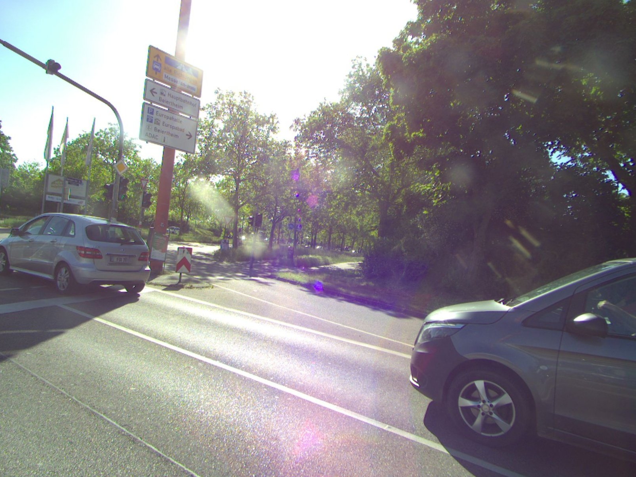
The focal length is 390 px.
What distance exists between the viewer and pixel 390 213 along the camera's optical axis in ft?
131

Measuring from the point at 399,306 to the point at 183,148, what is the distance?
349 inches

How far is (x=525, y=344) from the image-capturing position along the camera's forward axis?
11.5 ft

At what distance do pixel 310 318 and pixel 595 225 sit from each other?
1172cm

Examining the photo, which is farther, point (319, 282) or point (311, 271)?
point (311, 271)

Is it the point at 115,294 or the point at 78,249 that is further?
the point at 115,294

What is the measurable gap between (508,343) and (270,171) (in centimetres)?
3088

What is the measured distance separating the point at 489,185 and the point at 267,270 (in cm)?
1298

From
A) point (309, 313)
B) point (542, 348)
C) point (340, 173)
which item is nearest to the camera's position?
point (542, 348)

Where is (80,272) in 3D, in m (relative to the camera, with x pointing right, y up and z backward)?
(-4.51, -0.62, -7.25)

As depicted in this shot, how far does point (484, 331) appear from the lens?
3.72 metres

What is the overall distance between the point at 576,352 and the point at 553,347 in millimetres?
159

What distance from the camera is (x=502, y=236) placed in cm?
1705

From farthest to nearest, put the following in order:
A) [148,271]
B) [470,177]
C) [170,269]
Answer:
[170,269], [470,177], [148,271]

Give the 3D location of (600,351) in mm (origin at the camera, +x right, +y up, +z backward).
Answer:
(2281, -882, -3259)

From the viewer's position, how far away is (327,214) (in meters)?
30.4

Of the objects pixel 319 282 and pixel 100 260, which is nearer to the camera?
pixel 100 260

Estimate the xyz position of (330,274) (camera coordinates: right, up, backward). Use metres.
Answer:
(0.65, -1.94, -21.89)

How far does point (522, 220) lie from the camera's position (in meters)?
16.0

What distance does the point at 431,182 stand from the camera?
17014 millimetres

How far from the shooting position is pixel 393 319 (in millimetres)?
10598

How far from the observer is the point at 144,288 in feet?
28.5

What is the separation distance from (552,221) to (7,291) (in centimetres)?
1734
